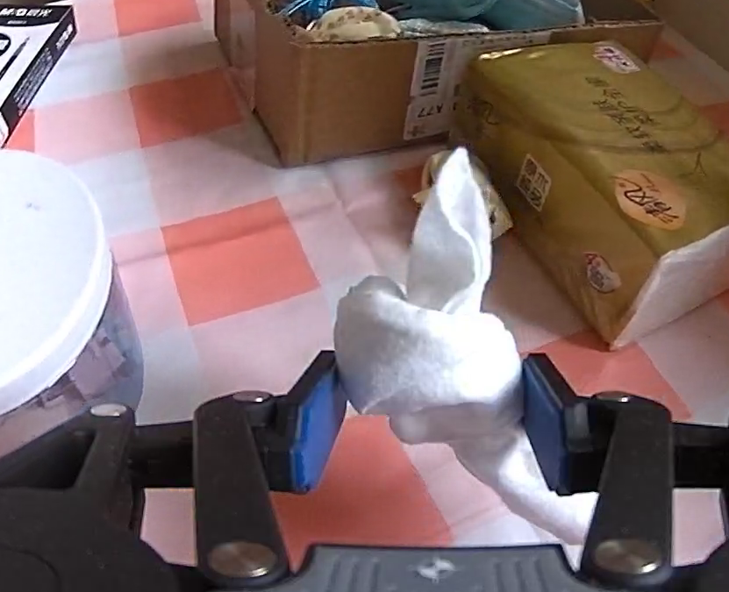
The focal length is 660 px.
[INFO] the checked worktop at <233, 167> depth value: 30.7 cm
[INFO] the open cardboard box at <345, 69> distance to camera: 26.6 cm
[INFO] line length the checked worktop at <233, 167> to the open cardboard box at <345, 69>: 7.6 cm
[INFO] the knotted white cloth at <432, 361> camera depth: 12.8 cm
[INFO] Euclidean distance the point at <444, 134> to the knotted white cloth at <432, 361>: 21.9 cm
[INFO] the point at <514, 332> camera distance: 25.8 cm
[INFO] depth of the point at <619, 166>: 23.5 cm
